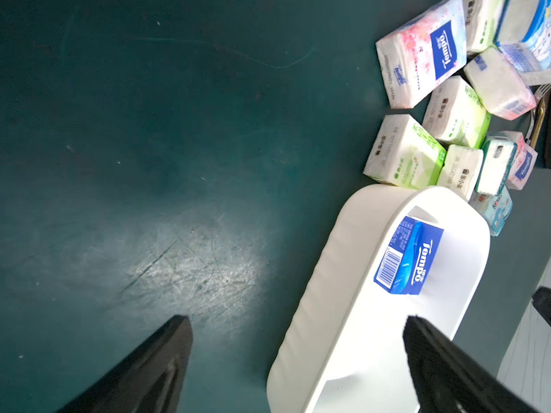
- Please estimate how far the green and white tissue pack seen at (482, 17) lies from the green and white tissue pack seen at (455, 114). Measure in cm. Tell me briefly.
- 7.6 centimetres
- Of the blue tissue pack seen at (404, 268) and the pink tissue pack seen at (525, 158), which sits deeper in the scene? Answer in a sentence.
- That would be the pink tissue pack.
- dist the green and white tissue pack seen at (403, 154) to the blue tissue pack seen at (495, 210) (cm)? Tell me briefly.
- About 19.4 centimetres.
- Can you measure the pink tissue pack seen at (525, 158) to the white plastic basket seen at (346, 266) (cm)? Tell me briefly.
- About 29.2 centimetres.
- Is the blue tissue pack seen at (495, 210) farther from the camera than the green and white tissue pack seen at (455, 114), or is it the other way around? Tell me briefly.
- Farther: the blue tissue pack
